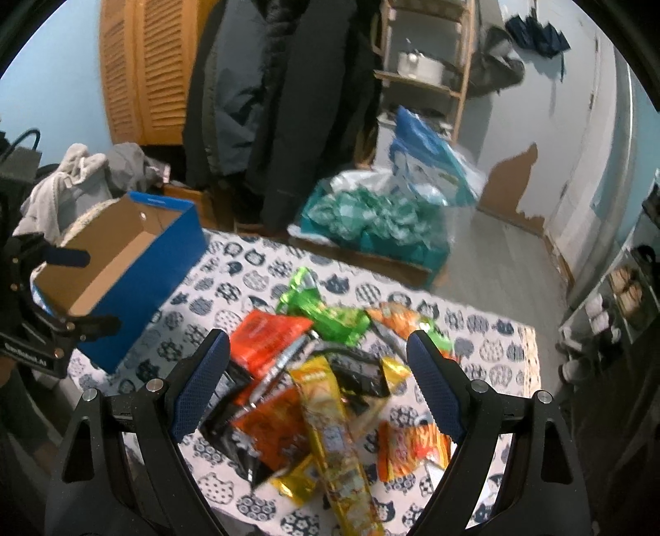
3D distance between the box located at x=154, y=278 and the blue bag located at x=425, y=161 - 52 cm
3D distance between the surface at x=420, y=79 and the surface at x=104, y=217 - 89 cm
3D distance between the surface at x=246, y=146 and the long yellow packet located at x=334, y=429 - 73 cm
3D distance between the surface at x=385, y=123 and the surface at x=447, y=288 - 69 cm
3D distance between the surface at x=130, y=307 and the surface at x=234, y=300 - 17 cm
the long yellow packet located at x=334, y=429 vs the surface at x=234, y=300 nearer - the long yellow packet located at x=334, y=429
